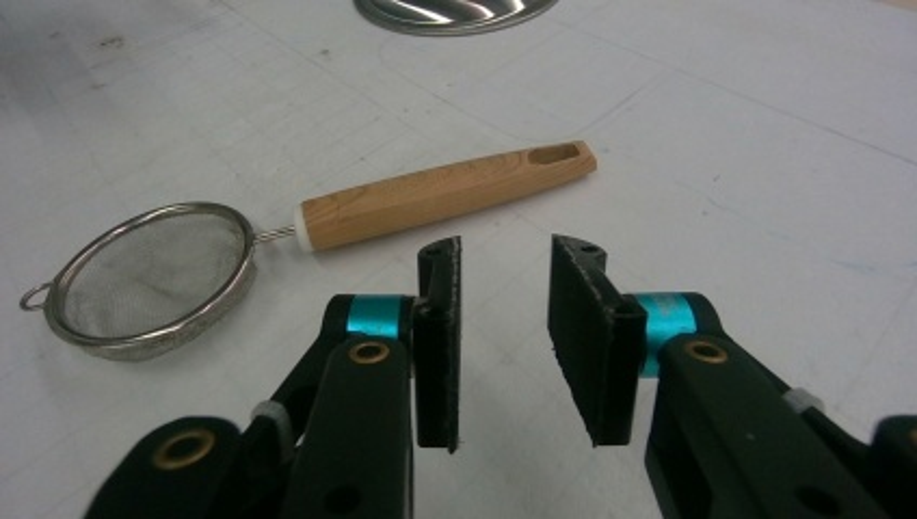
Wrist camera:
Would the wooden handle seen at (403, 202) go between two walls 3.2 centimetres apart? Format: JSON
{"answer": true}
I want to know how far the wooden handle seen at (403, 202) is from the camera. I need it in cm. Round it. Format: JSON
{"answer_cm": 18}
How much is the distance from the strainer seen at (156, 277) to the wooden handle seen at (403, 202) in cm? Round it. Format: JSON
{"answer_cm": 10}
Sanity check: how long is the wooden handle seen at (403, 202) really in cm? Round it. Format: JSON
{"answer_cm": 12}
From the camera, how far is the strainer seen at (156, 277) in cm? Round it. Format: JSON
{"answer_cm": 19}
